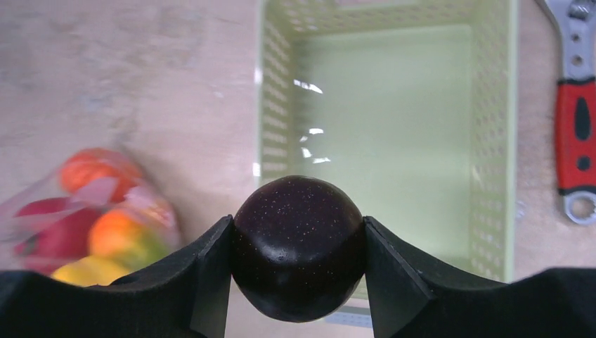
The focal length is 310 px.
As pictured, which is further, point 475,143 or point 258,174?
point 475,143

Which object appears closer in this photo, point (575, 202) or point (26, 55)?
point (575, 202)

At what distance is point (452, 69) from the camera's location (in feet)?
1.018

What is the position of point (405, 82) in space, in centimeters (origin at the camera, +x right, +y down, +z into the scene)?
(10.8, -9.5, 32.1)

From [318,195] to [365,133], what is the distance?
0.730ft

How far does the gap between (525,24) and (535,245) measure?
0.715 feet

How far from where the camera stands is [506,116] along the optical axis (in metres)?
0.232

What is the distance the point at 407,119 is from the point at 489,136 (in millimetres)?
81

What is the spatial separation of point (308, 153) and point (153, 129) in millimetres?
209

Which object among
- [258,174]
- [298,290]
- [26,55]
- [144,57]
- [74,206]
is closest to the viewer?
[298,290]

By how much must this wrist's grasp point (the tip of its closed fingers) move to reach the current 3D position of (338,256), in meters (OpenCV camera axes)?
(0.015, 0.004, -0.036)

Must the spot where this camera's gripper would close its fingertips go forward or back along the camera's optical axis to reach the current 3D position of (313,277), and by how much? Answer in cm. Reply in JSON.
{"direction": "back", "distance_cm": 4.0}

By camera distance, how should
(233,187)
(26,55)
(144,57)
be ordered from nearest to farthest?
(233,187) → (144,57) → (26,55)

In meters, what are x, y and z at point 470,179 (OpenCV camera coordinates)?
(0.168, 0.007, 0.305)

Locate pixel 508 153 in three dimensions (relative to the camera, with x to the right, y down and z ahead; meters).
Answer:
(0.155, -0.015, 0.228)

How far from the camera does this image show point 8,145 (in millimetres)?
452

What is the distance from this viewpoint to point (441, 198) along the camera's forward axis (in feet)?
1.032

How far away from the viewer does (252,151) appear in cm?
36.4

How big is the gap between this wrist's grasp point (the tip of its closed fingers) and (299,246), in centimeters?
3.8

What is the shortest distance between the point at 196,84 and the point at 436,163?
0.297 metres

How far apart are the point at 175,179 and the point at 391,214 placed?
26.8cm

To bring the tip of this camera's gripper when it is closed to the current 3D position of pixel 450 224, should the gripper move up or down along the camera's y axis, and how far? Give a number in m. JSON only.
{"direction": "down", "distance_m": 0.026}

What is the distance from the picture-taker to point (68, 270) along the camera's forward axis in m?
0.233

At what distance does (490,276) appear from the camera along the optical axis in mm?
256

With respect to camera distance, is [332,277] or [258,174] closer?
[332,277]

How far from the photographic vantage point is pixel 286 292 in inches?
4.27

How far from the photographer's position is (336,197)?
12.7cm
